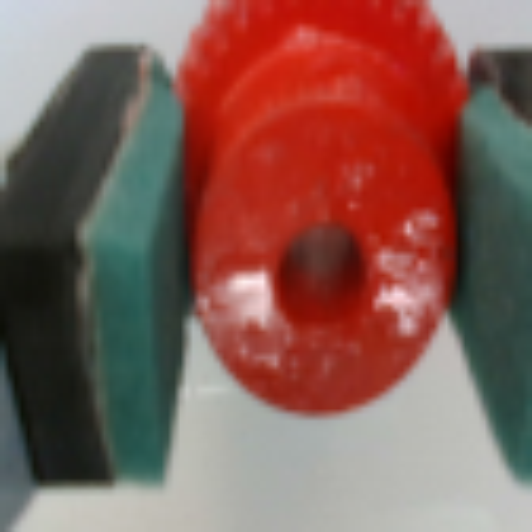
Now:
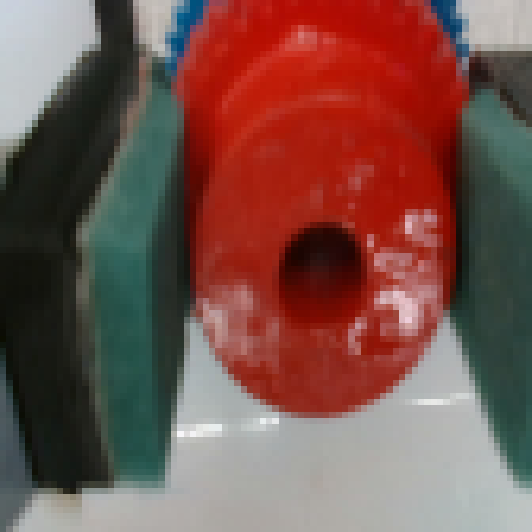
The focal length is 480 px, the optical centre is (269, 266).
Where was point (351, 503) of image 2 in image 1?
out of view
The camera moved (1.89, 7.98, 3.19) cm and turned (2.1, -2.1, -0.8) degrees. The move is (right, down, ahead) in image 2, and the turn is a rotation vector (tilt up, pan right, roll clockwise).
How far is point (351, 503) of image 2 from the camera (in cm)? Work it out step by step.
Same point in image 1: out of view, so can't triangulate
Depth by eye ≈ 36.4 cm
